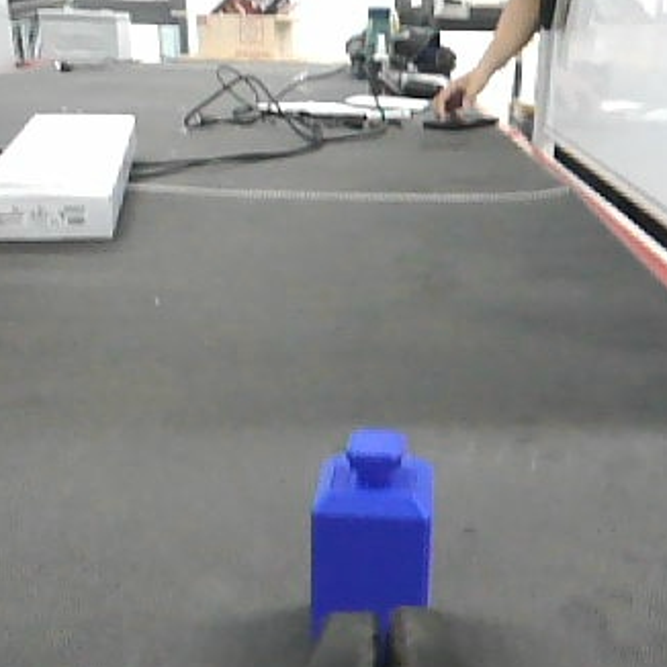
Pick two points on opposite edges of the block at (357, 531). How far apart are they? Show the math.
True size ≈ 4.6 cm
Edge pixels: (312, 531), (432, 531)
Size in pixels = 432 - 312 = 120 px
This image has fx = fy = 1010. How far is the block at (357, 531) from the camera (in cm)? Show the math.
Depth = focal length × true size / size in pixels = 1010 × 4.6 / 120 = 38.7 cm
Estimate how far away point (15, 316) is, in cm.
81.6
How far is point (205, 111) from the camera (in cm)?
204.4
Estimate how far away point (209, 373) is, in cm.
71.8
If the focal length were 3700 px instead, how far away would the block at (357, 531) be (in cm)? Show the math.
Depth = focal length × true size / size in pixels = 3700 × 4.6 / 120 = 141.8 cm
